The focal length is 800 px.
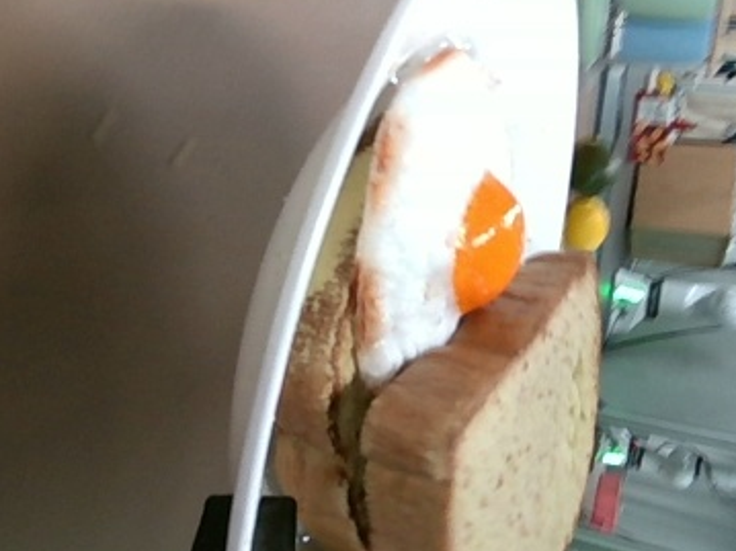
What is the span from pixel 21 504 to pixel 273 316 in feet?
0.41

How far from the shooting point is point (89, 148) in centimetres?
20.9

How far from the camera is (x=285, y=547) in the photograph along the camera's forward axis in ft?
0.46

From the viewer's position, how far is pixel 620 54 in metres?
1.10

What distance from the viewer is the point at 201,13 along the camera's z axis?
24.9cm

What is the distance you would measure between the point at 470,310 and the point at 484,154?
36mm

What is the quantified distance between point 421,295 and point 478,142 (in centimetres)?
3.9

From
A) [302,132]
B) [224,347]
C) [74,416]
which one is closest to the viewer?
[74,416]

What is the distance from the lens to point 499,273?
0.19 metres

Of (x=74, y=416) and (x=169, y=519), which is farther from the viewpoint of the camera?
(x=169, y=519)

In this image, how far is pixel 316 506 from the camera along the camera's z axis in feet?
0.54

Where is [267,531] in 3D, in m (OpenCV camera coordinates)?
(-0.018, 0.046, 0.145)

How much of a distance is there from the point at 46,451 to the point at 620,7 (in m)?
1.02

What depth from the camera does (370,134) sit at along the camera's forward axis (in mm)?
167

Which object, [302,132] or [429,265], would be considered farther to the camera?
[302,132]

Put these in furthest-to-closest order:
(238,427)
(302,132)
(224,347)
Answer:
(302,132)
(224,347)
(238,427)

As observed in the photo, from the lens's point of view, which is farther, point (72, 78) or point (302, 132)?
point (302, 132)

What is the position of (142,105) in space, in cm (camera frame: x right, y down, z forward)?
(-6.7, -5.0, 22.8)

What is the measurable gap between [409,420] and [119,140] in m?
0.12

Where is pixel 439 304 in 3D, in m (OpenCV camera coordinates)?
(0.015, 0.006, 0.175)

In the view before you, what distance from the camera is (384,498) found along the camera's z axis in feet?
0.50

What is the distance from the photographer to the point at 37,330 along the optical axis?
201mm

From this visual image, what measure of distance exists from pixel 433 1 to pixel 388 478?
4.22 inches
